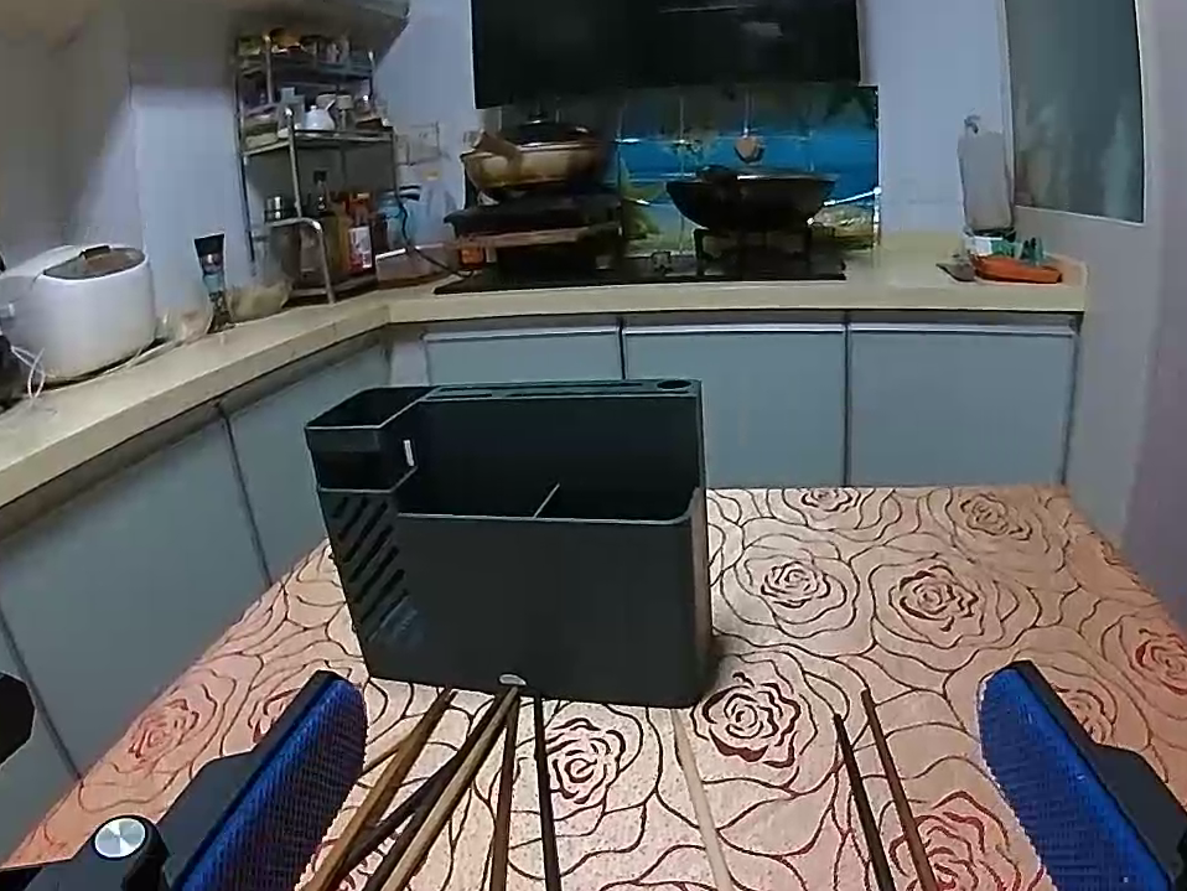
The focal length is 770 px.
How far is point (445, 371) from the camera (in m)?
1.327
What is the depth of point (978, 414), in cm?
118.6
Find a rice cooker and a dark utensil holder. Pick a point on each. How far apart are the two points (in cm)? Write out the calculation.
Rice cooker: at (77, 310), depth ~ 89.9 cm
Dark utensil holder: at (504, 528), depth ~ 37.9 cm
Offset across the image ~ 88.1 cm
Depth offset = 89.9 - 37.9 = 52.0 cm
Total distance = sqrt(offset across the image**2 + depth offset**2) = sqrt(88.1**2 + 52.0**2) = 102.3 cm
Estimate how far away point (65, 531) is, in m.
0.637
